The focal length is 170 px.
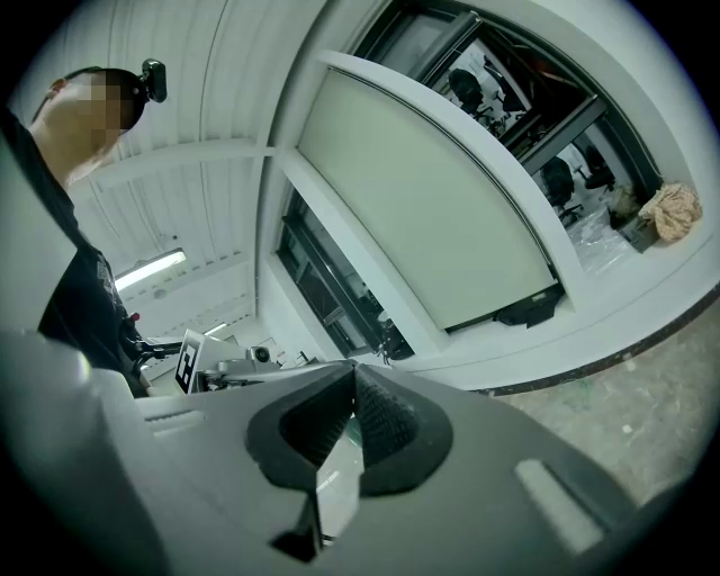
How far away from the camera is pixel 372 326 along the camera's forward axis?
1845 mm

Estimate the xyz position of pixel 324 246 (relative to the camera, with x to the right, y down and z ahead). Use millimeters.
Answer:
(-412, -434, 1987)

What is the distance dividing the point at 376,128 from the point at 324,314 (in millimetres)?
2137

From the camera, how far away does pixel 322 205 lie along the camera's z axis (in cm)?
116.1

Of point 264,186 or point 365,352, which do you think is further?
point 365,352

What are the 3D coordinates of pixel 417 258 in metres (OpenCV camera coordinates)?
(0.350, -0.148, 0.972)

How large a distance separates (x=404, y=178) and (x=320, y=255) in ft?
4.402

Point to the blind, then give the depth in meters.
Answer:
[433,208], 0.798 meters

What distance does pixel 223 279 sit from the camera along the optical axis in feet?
8.439

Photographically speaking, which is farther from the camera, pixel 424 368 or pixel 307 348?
pixel 307 348

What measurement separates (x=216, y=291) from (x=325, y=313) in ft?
7.530

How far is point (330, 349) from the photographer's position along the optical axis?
2.274 m

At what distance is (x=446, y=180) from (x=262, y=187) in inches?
72.69

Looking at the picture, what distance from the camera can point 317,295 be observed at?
2275 millimetres

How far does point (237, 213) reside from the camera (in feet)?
5.813

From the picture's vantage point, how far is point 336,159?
105.7cm

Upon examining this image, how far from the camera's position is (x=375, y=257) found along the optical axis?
1.063m

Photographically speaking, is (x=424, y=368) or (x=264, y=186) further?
(x=264, y=186)
